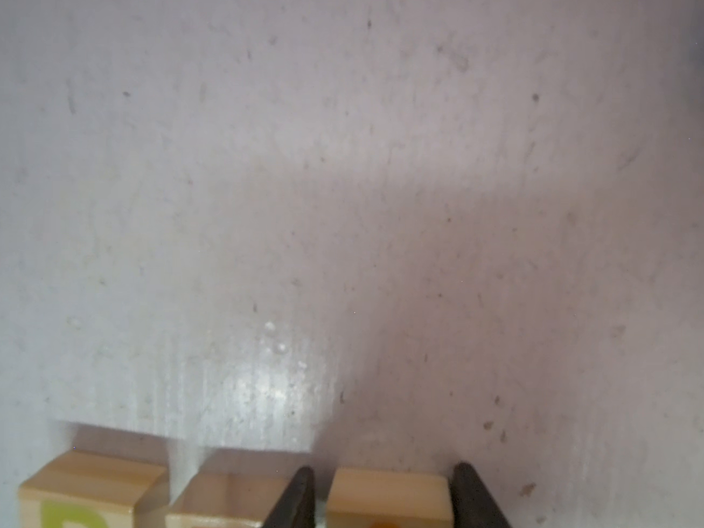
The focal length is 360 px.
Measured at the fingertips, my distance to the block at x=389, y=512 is 0.013 m.
